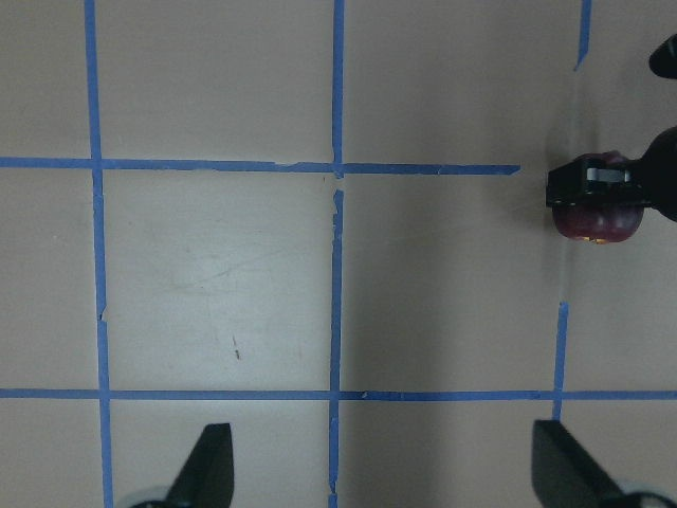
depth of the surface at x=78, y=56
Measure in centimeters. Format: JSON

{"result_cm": 46.9}

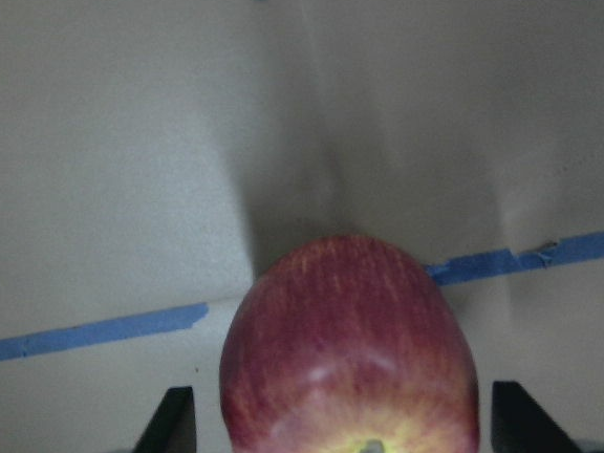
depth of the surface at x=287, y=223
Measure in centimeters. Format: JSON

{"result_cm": 16.7}

